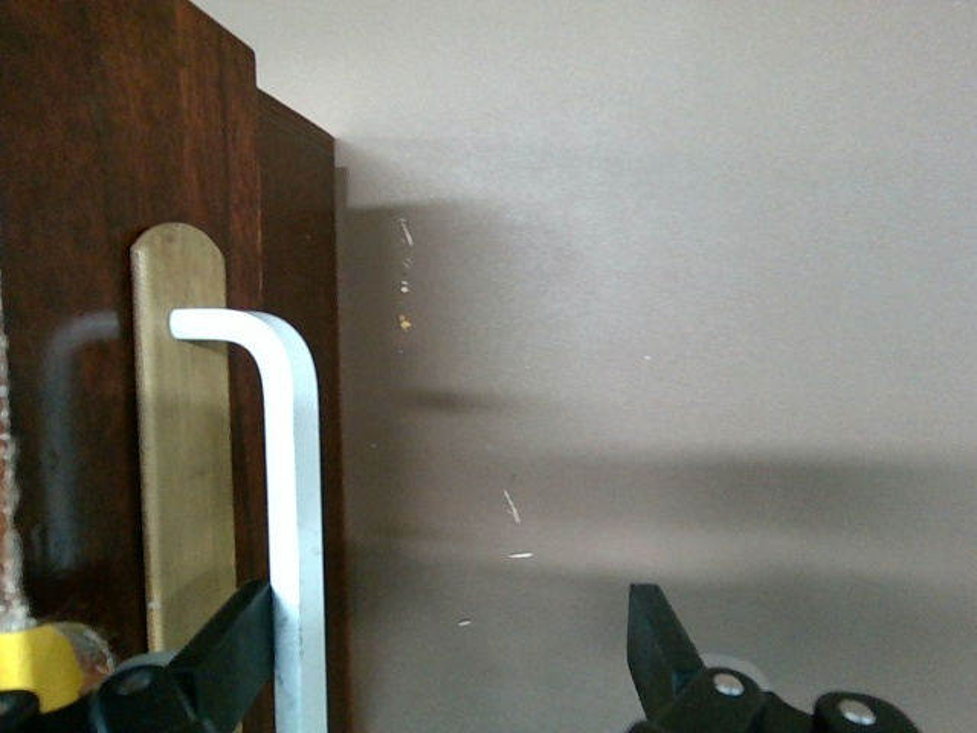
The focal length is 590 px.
**The yellow block right of the gripper? Return a boolean.**
false

**from the fingertips, is the white bar handle under 2 inches away
Return a boolean.**
false

